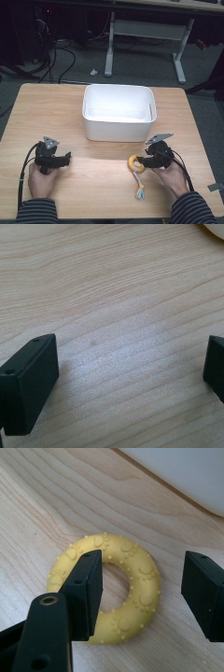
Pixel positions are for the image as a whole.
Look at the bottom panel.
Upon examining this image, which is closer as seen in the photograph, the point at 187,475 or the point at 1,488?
the point at 187,475

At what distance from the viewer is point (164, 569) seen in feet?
0.459

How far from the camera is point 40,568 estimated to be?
0.148 m

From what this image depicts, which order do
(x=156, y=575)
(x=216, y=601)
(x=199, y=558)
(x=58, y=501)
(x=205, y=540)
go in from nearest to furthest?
1. (x=216, y=601)
2. (x=199, y=558)
3. (x=156, y=575)
4. (x=205, y=540)
5. (x=58, y=501)

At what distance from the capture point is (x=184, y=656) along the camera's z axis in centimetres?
12.2

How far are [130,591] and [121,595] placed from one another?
0.017 meters

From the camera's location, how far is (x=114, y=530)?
15.3cm

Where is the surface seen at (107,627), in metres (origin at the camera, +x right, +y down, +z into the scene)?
(-0.002, 0.038, 0.113)

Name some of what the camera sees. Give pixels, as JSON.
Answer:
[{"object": "yellow ring", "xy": [134, 588]}]

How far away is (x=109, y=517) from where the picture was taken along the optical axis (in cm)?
15.6

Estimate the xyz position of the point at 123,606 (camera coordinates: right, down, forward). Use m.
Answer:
(0.007, 0.027, 0.118)

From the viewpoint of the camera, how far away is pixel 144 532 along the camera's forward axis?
150 mm

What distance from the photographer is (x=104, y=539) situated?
0.128 m

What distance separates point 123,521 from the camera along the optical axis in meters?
0.155

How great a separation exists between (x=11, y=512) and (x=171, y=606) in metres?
0.140

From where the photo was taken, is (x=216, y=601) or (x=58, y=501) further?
(x=58, y=501)

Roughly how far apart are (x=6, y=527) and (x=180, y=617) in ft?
0.472
